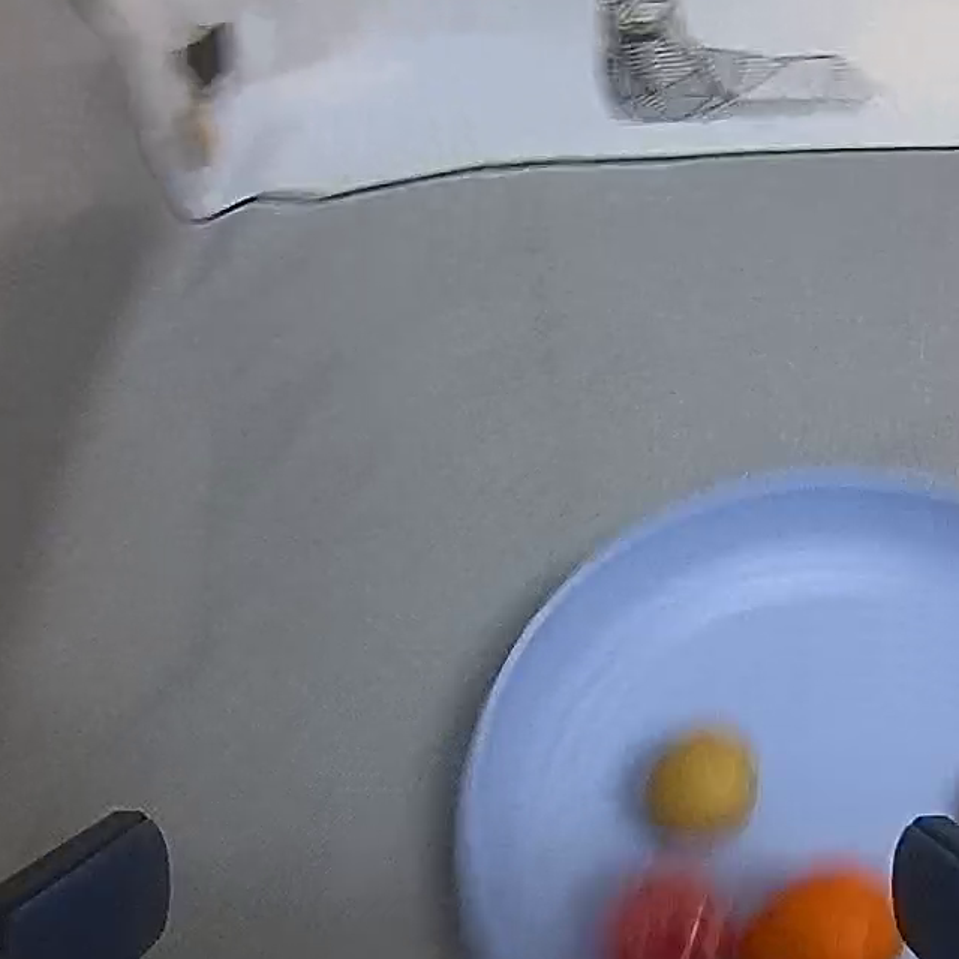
Q: Using the yellow-green round fruit at pixel (x=700, y=788) as the anchor, say whether the blue plate at pixel (x=899, y=640) is right or left of it in the image.
A: right
Q: Is the width of the yellow-green round fruit at pixel (x=700, y=788) smaller than 0.01 m? Write 1 for yes and 0 for no.
A: 0
Q: Considering only the image's vertical axis, to reach the blue plate at pixel (x=899, y=640), which way does the small orange at pixel (x=815, y=944) need to move?
A: up
Q: To move the blue plate at pixel (x=899, y=640) onto the spot where the red fruit at pixel (x=666, y=944) is, which way and how far in camera left/right, up/down and forward/back? (in metres)
A: 0.071 m left, 0.063 m down and 0.059 m back
Q: Toward which side of the frame must the red fruit at pixel (x=666, y=944) be moved to get to the small orange at pixel (x=815, y=944)? Say left or right.
A: right
Q: In the image, is the red fruit at pixel (x=666, y=944) down or up with respect to the yellow-green round fruit at pixel (x=700, y=788)?
A: down
